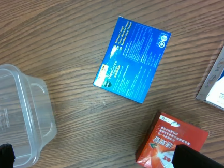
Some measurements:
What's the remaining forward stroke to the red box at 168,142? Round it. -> About 12 centimetres.
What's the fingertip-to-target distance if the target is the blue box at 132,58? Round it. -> About 19 centimetres.
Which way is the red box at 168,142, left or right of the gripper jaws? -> Right.
